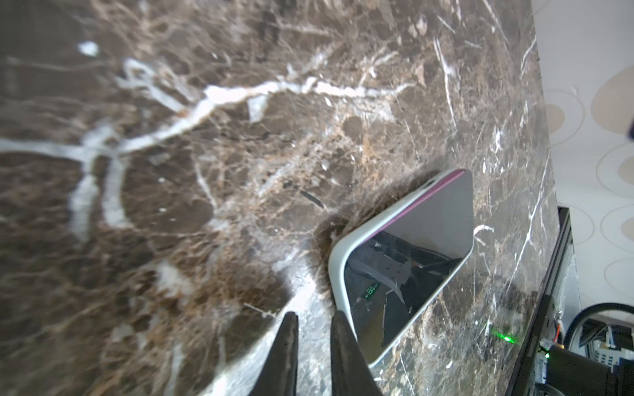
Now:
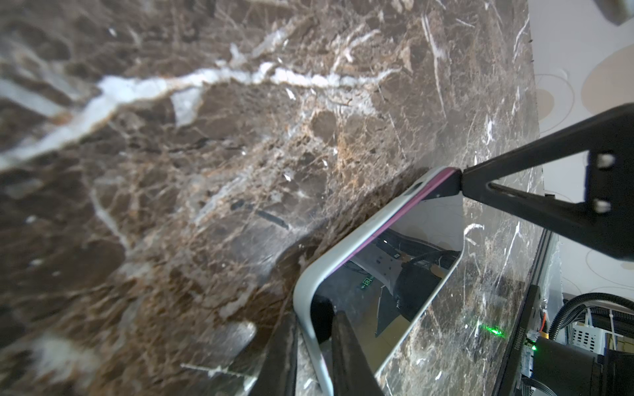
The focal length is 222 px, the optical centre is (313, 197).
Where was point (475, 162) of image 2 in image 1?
[483, 168]
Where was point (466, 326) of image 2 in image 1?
[476, 322]
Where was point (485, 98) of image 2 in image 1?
[493, 111]
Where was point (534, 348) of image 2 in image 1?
[547, 356]
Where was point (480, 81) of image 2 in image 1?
[488, 95]
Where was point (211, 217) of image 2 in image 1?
[269, 192]
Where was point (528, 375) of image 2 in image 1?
[541, 382]
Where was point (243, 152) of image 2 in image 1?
[293, 145]
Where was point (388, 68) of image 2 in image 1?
[405, 83]
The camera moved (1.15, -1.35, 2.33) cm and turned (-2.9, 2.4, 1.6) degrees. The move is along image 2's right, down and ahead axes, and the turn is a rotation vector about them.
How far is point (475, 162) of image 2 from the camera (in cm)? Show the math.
Match in image 1: (483, 168)
Lens distortion: small
With the camera's turn undone = (483, 168) rotated by (2.9, -2.4, -1.6) degrees = (469, 153)
Parallax in y = 153 - 162 = -9 px, too small to triangulate
Depth: about 21.3 cm
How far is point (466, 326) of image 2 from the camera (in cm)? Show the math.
Match in image 1: (476, 322)
Lens distortion: small, but non-square pixels can throw off triangulation
Depth: about 21.3 cm
